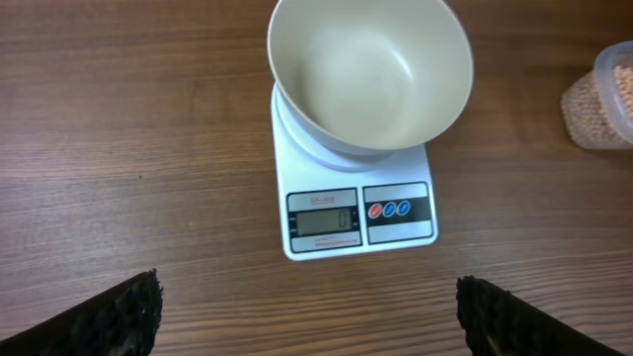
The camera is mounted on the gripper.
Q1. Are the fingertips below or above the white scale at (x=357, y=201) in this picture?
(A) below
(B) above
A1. A

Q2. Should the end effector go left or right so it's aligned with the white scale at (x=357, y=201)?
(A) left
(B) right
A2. B

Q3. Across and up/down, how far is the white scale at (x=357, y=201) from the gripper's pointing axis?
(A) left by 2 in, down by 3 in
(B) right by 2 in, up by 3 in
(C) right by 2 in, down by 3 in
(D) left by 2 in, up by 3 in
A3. C

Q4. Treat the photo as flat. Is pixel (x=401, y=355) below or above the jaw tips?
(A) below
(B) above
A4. A

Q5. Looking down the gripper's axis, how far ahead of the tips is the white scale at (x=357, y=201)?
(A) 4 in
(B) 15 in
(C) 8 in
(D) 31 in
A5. C

